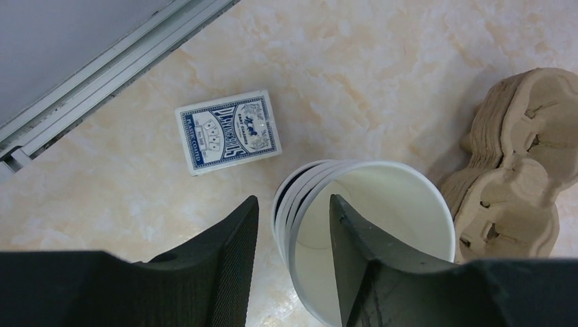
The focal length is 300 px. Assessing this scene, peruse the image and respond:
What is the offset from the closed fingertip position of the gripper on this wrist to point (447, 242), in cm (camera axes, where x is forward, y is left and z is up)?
(0.3, -8.0, -2.2)

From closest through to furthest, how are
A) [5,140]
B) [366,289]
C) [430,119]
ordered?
[366,289], [5,140], [430,119]

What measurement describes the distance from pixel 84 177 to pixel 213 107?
13.9cm

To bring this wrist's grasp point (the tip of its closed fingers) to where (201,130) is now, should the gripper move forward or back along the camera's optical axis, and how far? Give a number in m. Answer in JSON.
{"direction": "forward", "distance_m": 0.126}

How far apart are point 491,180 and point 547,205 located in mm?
62

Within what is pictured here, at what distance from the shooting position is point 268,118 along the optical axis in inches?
11.32

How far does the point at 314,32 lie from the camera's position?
0.315 metres

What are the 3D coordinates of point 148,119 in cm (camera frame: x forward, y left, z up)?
(28.5, 14.1, 4.3)

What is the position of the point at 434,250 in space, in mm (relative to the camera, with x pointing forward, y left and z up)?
(160, -77, -48)

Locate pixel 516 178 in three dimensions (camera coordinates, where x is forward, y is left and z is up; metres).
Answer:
(0.268, -0.205, -0.014)

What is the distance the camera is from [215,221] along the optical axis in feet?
0.978

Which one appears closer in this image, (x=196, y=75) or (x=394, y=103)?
(x=196, y=75)

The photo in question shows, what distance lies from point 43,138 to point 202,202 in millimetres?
157

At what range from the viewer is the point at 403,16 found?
13.17 inches

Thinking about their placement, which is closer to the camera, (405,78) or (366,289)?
(366,289)

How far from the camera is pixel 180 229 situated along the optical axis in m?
0.292

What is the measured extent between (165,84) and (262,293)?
23.4cm

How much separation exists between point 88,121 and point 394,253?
30.3 centimetres

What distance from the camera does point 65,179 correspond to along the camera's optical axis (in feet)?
0.895

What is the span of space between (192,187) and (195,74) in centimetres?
11.3

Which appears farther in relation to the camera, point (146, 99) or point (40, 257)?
point (146, 99)

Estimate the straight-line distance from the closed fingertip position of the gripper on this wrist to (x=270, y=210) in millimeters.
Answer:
163

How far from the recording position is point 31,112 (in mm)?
272

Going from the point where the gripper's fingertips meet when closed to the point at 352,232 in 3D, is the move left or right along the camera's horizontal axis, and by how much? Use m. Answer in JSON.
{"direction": "right", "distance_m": 0.019}

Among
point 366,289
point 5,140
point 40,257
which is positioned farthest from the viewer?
point 5,140

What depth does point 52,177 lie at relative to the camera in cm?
27.1

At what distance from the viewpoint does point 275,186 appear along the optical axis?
30.9 centimetres
